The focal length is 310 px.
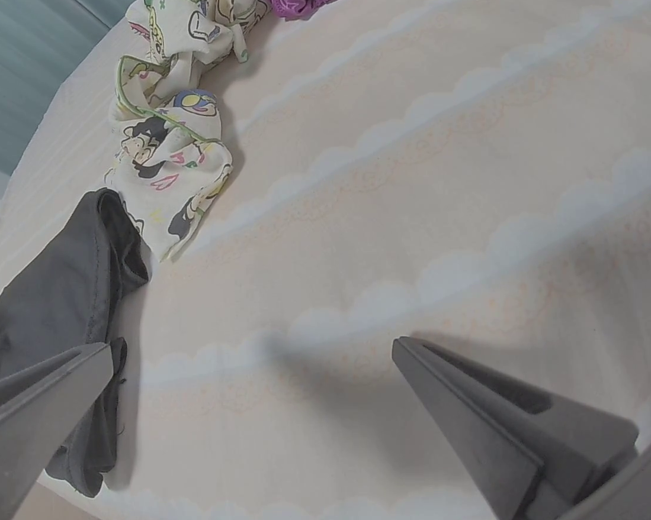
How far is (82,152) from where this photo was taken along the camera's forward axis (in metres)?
0.352

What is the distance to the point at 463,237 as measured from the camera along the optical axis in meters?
0.118

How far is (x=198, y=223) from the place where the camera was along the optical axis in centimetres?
18.3

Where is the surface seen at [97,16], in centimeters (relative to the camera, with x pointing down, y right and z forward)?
(-118.4, -107.9, 91.7)

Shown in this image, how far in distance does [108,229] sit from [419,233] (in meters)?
0.205

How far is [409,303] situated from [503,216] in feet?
0.158

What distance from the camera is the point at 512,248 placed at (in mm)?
110

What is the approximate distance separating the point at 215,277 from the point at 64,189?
14.89 inches

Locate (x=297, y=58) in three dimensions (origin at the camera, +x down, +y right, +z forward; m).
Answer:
(-0.147, -0.015, 0.196)

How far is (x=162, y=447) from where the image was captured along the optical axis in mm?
140

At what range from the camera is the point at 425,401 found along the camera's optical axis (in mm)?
88

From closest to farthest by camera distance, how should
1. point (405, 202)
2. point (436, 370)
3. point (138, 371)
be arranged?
1. point (436, 370)
2. point (405, 202)
3. point (138, 371)

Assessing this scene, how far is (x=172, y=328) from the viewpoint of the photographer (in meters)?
0.165

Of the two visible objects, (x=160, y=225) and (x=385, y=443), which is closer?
(x=385, y=443)

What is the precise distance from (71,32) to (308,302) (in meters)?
1.899

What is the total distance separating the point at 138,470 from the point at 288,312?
0.129m

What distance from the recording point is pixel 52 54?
98.6 centimetres

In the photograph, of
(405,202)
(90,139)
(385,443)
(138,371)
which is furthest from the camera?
(90,139)

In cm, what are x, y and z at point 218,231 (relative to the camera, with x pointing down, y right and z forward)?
(-1.6, -6.3, 17.5)

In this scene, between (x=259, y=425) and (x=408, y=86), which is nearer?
(x=259, y=425)

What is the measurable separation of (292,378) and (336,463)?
0.124ft

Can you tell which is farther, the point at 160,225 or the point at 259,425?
the point at 160,225

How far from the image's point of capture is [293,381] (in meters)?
0.128
